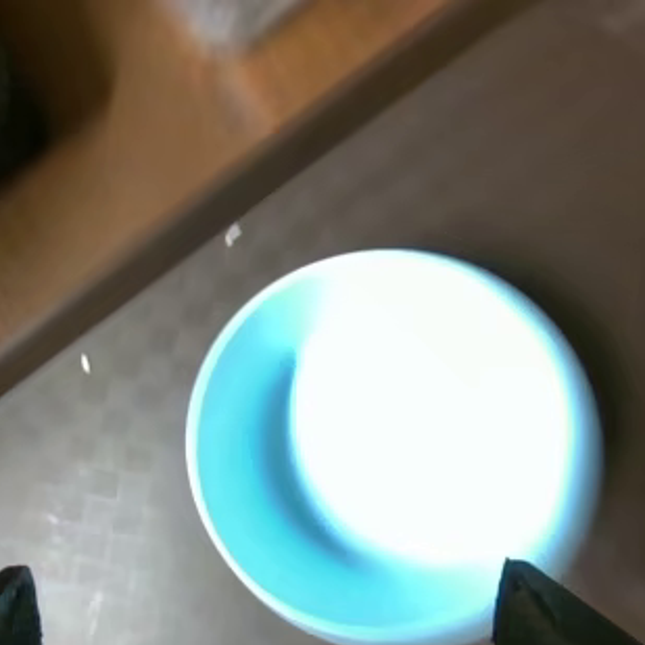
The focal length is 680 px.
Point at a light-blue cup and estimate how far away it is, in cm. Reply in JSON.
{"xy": [393, 420], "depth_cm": 25.0}
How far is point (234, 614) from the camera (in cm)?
25.9
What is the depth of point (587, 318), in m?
0.243
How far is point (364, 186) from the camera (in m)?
0.265
